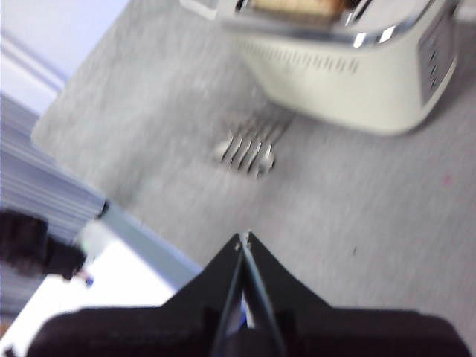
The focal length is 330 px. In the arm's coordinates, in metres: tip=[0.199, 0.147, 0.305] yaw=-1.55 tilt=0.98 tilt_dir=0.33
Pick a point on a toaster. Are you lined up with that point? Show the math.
Toaster: at (349, 67)
Spot straight below the gripper: (356, 340)
Error right in the picture ≈ 0.051 m (as if seen from straight overhead; perspective puts the point's pixel left of the landing spot)
Error up in the picture ≈ 0.226 m
Picture right, in the arm's axes = (cos(yaw), sin(yaw)) = (cos(-1.55), sin(-1.55)) = (0.021, -1.000)
Picture up, in the arm's axes = (-sin(yaw), cos(yaw)) = (1.000, 0.021)
Move = error right * picture right + error up * picture up = 0.051 * (0.021, -1.000) + 0.226 * (1.000, 0.021) = (0.227, -0.046) m
Target = tip + move = (0.199, 0.147) + (0.227, -0.046) = (0.426, 0.101) m
Distance to move = sqrt(0.227^2 + (-0.046)^2) = 0.232 m
Lined up (within 0.02 m)? 0.232 >= 0.02, so no
